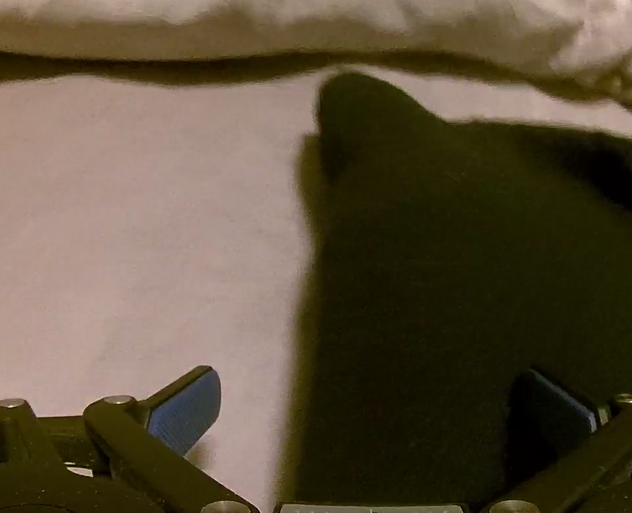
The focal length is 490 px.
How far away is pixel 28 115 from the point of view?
27.3 centimetres

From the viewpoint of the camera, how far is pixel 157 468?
0.07 m

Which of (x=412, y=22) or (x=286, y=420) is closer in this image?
(x=286, y=420)

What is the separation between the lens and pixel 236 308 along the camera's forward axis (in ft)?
0.77

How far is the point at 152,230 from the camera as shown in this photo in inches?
9.78

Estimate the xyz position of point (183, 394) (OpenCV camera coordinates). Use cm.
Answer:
(-3.3, 3.4, 11.6)

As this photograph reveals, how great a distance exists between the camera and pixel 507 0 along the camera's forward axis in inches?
11.57

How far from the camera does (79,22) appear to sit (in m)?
0.26

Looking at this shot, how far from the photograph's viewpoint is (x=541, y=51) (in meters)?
0.33

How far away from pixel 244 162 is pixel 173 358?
122 millimetres

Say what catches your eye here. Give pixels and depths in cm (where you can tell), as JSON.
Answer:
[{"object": "mauve bed sheet", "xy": [73, 226], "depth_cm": 23.9}, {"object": "black garment", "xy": [499, 278]}]

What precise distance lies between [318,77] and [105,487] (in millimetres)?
305

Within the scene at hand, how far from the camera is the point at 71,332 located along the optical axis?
21.1cm

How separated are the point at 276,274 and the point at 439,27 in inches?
8.17

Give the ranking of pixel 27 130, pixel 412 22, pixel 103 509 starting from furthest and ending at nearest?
pixel 412 22
pixel 27 130
pixel 103 509

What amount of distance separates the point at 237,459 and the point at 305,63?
0.856 feet

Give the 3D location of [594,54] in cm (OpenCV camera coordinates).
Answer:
(22.1, -16.5, 32.6)
